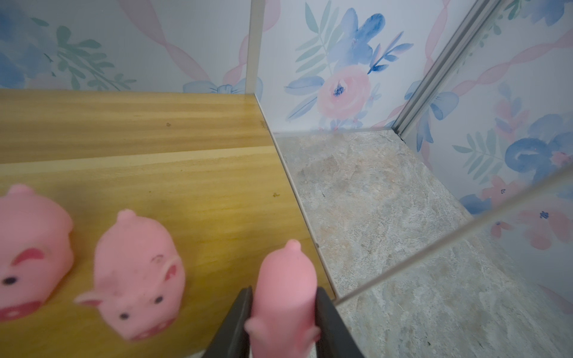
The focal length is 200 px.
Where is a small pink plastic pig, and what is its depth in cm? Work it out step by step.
Position in the image: (136, 295)
Opposite edges: (94, 260), (181, 297)
Span in the image = √((181 − 94)² + (297 − 260)²) = 95 px
Actual span ≈ 3.8 cm
Distance = focal length × actual span / span in the image = 200 × 3.8 / 95 = 8.0 cm
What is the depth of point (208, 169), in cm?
14.9
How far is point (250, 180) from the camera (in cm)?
15.0
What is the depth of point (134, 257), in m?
0.083
